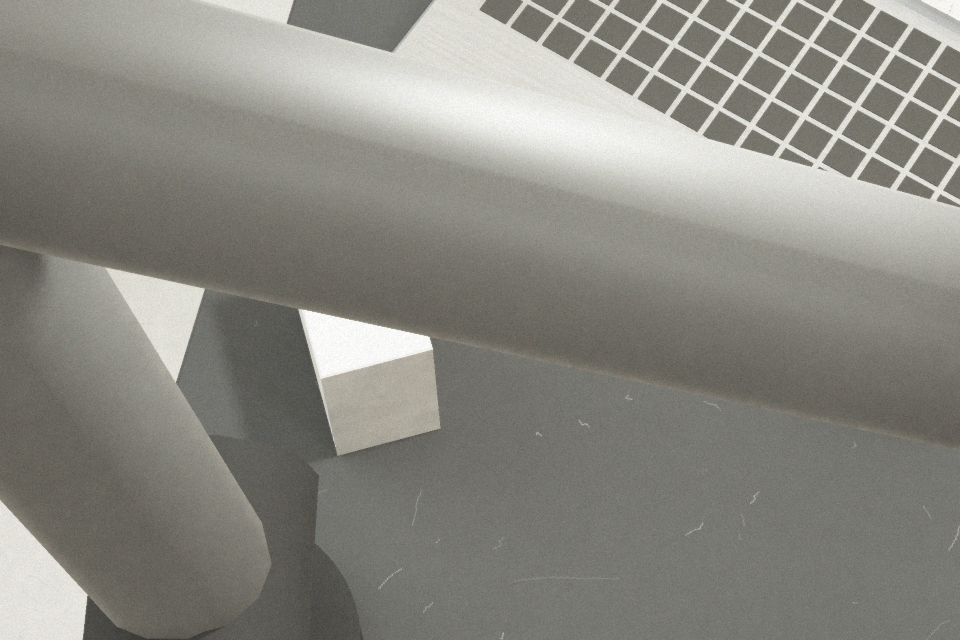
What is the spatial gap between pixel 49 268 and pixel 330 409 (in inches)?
15.41

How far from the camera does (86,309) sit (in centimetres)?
61.6

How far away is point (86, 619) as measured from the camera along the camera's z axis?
0.85 meters

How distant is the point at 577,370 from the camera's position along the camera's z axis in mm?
1038

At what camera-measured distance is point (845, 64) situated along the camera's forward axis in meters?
1.09

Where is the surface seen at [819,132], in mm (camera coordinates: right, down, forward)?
(168, -93, 1074)

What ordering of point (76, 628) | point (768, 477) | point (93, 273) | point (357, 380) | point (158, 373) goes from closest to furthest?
point (93, 273) < point (158, 373) < point (357, 380) < point (768, 477) < point (76, 628)

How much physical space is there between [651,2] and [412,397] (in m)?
0.26

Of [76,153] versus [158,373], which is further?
[158,373]

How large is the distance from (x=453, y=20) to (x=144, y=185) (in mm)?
615

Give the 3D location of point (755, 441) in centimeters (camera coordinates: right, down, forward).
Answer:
(13.0, 5.7, 102.1)

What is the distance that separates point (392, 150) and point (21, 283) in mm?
114

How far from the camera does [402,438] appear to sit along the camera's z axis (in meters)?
1.02

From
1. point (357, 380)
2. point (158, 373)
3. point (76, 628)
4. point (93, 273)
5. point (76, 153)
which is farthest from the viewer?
point (76, 628)

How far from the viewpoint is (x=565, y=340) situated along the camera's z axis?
1.860 ft

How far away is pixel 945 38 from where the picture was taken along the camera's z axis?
1.10m

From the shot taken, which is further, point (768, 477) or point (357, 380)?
point (768, 477)

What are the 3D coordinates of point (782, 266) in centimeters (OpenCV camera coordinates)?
(8.0, -1.4, 57.5)

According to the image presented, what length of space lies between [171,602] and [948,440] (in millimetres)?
301

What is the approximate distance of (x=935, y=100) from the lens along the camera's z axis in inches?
42.52

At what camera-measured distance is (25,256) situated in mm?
568

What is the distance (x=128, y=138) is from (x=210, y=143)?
0.02 meters

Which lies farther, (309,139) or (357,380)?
(357,380)
